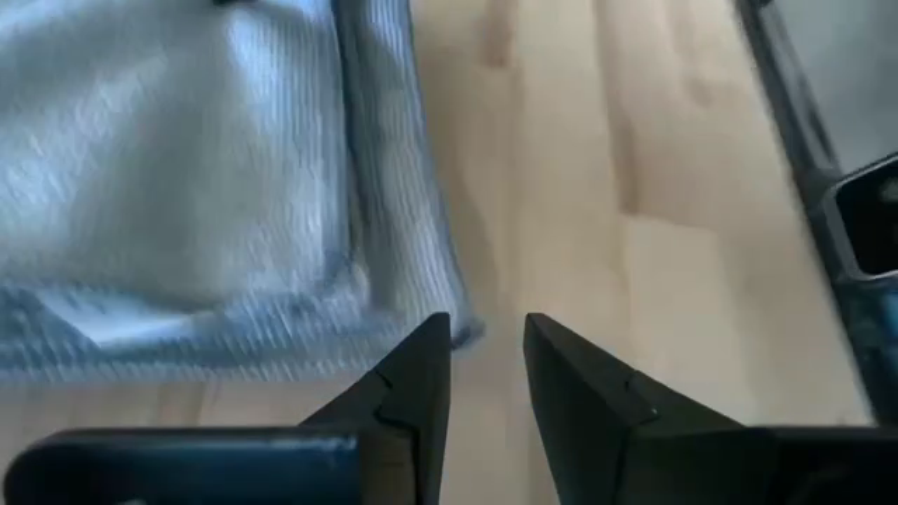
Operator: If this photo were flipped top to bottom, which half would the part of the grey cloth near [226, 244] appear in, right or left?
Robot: left
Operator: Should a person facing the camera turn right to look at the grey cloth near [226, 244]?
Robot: yes
